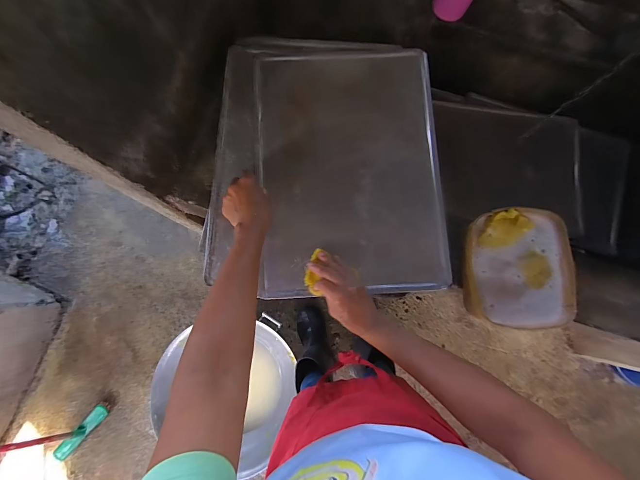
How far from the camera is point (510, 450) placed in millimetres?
314

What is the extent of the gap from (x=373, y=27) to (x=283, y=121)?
301 millimetres

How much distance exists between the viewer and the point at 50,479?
109.8 centimetres

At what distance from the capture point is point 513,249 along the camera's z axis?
1.732 ft

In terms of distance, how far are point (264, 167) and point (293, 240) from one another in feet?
0.46

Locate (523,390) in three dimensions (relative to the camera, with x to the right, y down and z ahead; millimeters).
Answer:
(805, 595, 1188)

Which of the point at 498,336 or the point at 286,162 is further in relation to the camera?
the point at 498,336

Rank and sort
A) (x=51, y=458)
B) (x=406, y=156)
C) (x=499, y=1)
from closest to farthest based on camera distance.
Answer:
(x=406, y=156) → (x=499, y=1) → (x=51, y=458)

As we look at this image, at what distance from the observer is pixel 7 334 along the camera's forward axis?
3.375 ft

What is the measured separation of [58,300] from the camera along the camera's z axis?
1.21 meters

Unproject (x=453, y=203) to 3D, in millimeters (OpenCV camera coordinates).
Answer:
(408, -112, 914)

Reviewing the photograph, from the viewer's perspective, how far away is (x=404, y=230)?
526mm

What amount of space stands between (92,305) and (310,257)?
47.00 inches

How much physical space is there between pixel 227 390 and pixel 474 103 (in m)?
0.86

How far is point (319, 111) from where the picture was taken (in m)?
0.56

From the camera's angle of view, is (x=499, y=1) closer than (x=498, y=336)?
Yes

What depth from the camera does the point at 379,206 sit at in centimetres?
52.8

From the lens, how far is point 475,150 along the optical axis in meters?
0.84

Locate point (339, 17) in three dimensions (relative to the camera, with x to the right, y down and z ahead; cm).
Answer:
(4.1, -46.8, 63.0)

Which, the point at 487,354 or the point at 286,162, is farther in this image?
the point at 487,354

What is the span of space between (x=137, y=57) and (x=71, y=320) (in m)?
1.26

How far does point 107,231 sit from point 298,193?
115.3 centimetres

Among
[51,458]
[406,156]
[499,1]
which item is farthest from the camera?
[51,458]
